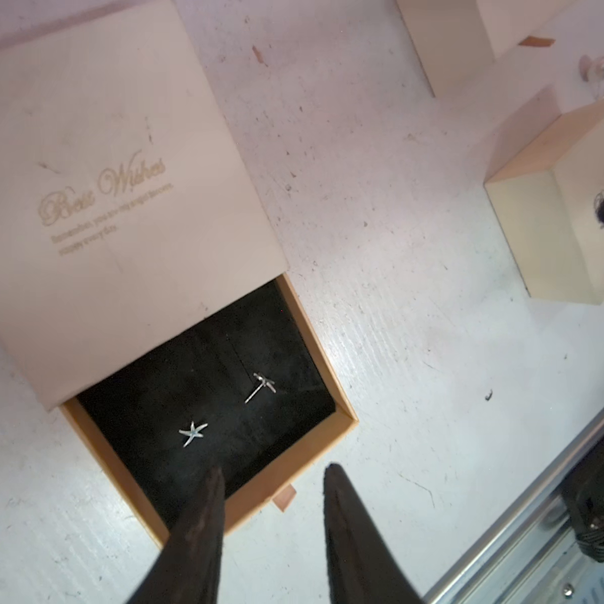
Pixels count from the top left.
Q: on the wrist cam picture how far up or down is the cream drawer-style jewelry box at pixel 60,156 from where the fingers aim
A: 3.0 in up
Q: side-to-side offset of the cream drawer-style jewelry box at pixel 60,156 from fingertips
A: 2.4 in to the left
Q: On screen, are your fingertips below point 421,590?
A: no
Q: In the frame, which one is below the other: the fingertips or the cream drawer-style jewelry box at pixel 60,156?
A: the fingertips
